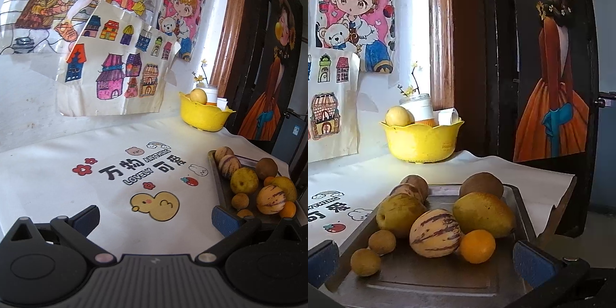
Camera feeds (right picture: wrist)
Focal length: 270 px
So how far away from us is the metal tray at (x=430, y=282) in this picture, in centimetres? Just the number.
23.1
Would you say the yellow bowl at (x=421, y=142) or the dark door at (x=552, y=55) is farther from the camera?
dark door
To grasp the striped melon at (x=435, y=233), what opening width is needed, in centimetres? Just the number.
5.1
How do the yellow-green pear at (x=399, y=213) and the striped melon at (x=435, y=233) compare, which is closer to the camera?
striped melon
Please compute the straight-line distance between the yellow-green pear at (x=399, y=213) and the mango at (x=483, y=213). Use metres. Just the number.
0.089
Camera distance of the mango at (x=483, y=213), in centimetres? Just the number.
27.3
